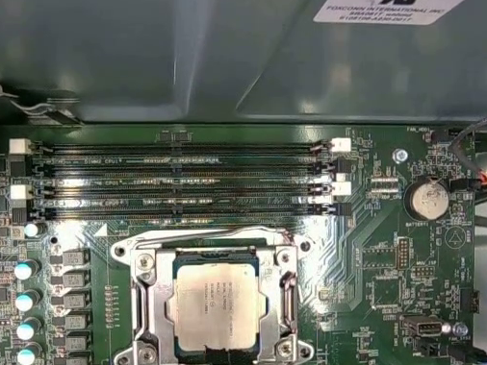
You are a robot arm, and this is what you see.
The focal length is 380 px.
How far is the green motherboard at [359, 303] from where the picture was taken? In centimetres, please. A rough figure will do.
Estimated at 20 centimetres.
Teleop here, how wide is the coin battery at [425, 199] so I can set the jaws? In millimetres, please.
I'd say 24 millimetres.
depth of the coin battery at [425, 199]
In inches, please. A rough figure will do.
The coin battery at [425, 199] sits about 8 inches away.
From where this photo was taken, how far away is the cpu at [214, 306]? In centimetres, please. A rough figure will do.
It's about 19 centimetres away.
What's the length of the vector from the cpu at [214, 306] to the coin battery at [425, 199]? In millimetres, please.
My estimate is 124 millimetres.
